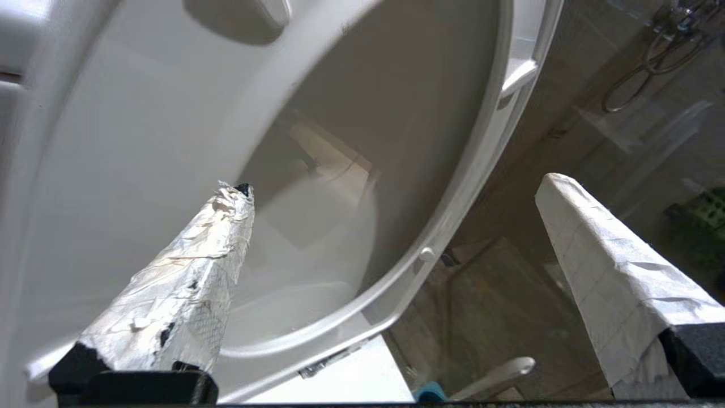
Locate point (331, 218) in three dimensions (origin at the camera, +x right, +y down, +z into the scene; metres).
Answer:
(-0.028, 0.008, 0.300)

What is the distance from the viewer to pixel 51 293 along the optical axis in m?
0.172

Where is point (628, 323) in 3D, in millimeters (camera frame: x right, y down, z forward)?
(58, 25, 80)

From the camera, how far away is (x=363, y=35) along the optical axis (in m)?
0.178

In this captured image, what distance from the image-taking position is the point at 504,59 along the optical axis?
251 mm

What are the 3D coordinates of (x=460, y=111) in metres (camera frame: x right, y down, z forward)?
(0.074, -0.075, 0.285)

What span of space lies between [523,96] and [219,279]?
300 millimetres

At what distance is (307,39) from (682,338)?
0.516 feet

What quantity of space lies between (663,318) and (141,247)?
0.204 meters

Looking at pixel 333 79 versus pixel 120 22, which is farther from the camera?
pixel 333 79

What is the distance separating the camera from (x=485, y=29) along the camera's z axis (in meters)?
0.230

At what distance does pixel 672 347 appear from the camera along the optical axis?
0.069m

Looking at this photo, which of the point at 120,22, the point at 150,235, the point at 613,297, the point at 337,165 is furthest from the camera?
the point at 337,165

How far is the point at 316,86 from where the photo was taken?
0.188 m

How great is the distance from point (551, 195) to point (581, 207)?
13 millimetres

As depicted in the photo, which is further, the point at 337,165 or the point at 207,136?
the point at 337,165

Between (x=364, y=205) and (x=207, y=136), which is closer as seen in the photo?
(x=207, y=136)

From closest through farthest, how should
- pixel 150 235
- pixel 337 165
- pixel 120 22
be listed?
1. pixel 120 22
2. pixel 150 235
3. pixel 337 165

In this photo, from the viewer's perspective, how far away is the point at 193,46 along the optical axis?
139 millimetres

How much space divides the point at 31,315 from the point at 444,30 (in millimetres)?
261

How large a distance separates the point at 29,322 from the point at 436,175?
291mm

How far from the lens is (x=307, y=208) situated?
0.901ft

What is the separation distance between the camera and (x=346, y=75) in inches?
7.72
